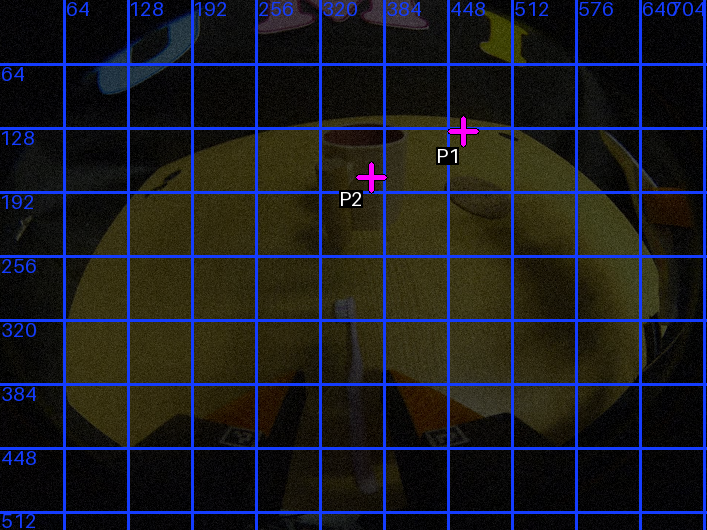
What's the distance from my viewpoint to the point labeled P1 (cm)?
40.4 cm

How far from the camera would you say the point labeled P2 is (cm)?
17.4 cm

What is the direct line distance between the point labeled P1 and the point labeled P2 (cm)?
41.8 cm

